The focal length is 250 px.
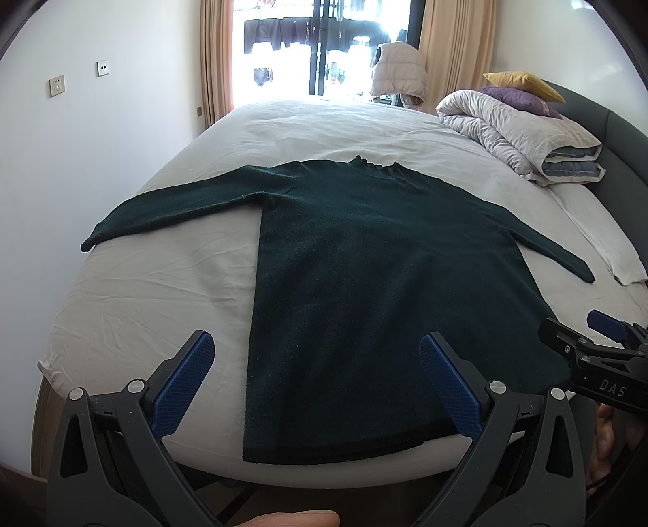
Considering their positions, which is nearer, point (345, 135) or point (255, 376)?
point (255, 376)

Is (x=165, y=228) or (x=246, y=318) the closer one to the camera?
(x=246, y=318)

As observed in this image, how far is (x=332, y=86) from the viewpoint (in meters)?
2.709

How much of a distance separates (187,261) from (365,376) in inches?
11.24

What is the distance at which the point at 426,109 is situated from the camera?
7.231 feet

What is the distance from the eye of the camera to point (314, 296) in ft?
1.048

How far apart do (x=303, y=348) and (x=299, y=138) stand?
0.816 m

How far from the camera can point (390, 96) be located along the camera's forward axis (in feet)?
7.125

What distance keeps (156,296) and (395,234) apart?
398mm

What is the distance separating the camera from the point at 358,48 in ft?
7.724

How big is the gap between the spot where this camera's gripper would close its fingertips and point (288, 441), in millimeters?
151

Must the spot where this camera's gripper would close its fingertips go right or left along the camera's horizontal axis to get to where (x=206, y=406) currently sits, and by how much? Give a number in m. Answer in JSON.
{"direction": "left", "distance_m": 0.111}

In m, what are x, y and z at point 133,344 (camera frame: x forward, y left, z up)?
(0.234, 0.219, -0.098)

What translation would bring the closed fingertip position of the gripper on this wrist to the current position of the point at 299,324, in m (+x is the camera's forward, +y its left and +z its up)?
(0.158, 0.019, -0.036)

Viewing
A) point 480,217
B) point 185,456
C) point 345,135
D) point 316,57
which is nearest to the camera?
point 185,456

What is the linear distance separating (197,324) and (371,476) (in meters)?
0.257

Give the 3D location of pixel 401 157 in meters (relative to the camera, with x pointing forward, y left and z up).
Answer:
(0.822, -0.303, 0.376)

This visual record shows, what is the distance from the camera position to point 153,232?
0.377m

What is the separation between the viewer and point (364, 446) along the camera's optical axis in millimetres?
199

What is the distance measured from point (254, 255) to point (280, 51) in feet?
12.534

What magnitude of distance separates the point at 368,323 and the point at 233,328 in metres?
0.160

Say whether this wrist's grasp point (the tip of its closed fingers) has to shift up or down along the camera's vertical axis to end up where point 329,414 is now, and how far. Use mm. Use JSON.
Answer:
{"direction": "down", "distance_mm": 115}

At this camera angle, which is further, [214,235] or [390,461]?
[214,235]

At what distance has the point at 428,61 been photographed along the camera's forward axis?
6.164 feet

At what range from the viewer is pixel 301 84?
8.984ft

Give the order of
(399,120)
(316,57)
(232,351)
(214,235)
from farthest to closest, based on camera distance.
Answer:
1. (316,57)
2. (399,120)
3. (214,235)
4. (232,351)

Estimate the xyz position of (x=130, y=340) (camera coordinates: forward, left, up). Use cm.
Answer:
(23.7, 22.6, -9.4)
